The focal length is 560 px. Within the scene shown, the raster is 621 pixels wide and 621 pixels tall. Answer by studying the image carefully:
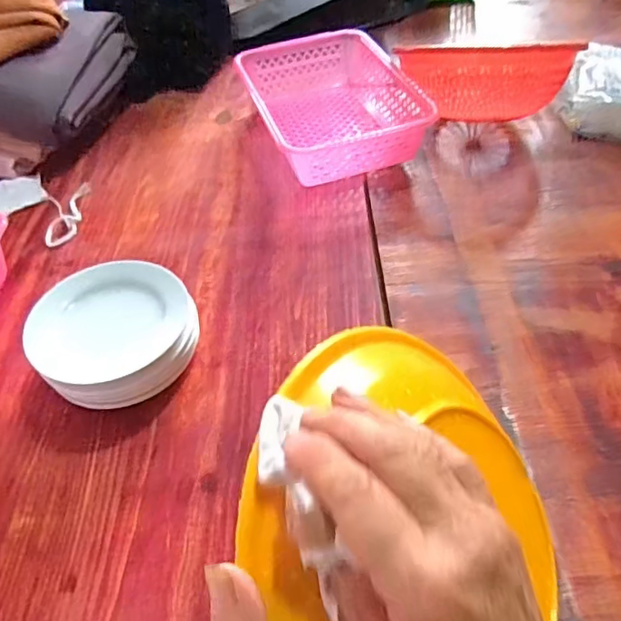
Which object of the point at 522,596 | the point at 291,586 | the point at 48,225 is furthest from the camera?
the point at 48,225

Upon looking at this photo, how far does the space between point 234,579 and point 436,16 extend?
49.33 inches

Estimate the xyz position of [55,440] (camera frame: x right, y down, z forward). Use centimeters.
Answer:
(-23.4, 11.9, 51.4)

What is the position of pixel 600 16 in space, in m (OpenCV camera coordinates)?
(0.567, -0.574, 1.094)

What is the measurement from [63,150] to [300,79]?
383 millimetres

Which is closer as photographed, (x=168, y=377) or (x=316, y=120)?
(x=168, y=377)

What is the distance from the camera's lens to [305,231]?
0.70 metres

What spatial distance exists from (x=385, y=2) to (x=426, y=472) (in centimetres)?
113.4

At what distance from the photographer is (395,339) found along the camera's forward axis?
32.3 centimetres

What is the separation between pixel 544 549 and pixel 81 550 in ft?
1.14

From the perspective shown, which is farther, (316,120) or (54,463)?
(316,120)

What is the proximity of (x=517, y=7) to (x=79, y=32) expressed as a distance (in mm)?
876

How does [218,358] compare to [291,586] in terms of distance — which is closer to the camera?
[291,586]

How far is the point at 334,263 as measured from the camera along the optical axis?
2.153 ft

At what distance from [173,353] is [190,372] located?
0.156 ft

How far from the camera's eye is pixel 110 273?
0.54 meters

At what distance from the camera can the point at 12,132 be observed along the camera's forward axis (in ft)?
2.54

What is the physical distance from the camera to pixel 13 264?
0.67 meters

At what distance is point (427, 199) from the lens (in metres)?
0.77

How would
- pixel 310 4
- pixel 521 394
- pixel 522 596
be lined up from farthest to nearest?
pixel 310 4
pixel 521 394
pixel 522 596

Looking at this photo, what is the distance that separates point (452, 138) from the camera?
84.6 centimetres

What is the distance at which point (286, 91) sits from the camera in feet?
2.96

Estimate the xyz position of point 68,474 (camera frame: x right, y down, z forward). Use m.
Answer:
(-0.212, 0.144, 0.490)
